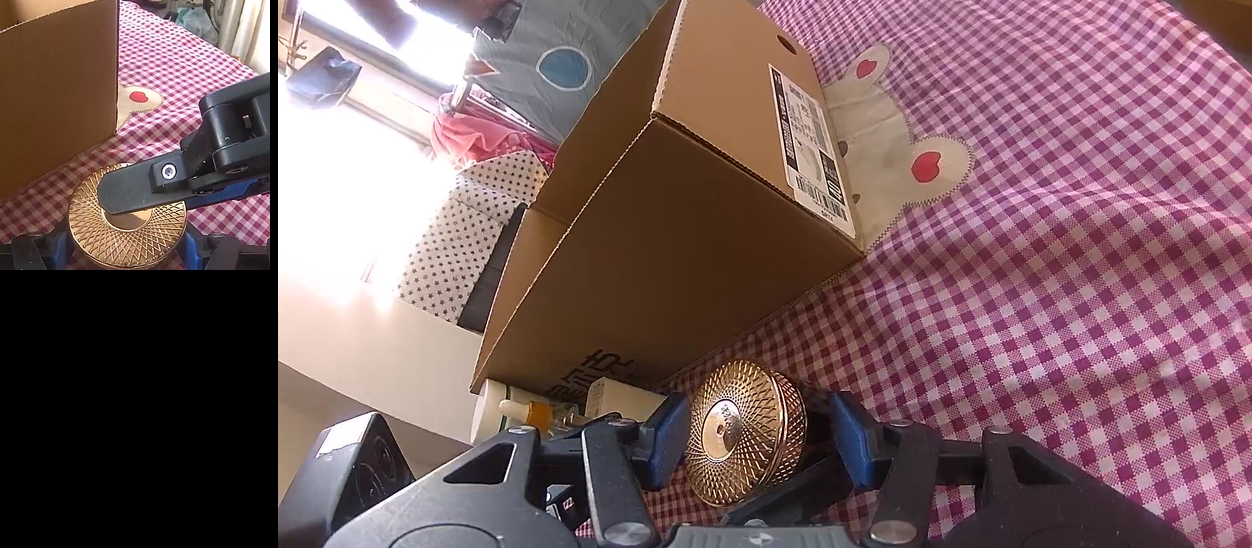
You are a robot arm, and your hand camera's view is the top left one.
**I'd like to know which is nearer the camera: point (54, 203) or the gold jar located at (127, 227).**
The gold jar located at (127, 227) sits closer.

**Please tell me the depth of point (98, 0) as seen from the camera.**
Somewhere near 12.8 centimetres.

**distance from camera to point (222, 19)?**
About 114.9 centimetres from the camera.

